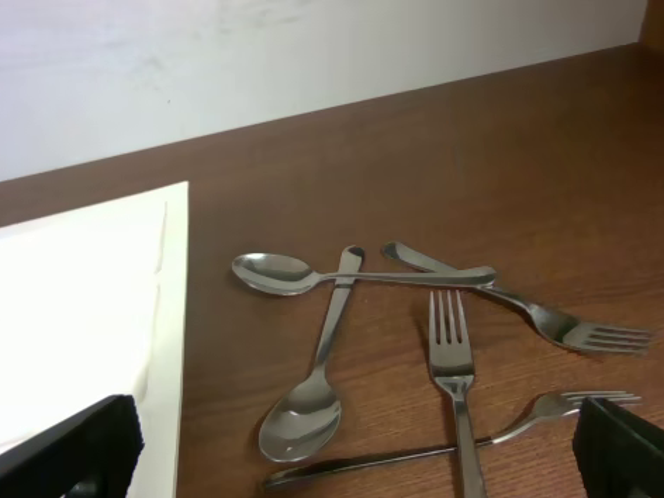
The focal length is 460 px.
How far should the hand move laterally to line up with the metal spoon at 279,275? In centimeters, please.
Probably 5.8 cm left.

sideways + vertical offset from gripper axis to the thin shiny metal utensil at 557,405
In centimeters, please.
You'd move 11.2 cm right and 10.9 cm down.

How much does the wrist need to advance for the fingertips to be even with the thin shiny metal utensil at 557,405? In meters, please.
0.121 m along the approach axis.

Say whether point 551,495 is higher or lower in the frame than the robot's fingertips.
Point 551,495 is lower in the frame.

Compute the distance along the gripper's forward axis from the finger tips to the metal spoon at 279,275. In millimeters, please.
243 mm forward.

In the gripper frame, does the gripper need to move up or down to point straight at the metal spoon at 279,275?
Go down.

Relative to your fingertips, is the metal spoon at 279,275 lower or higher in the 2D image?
In the 2D image, the metal spoon at 279,275 appears higher than the fingertips.

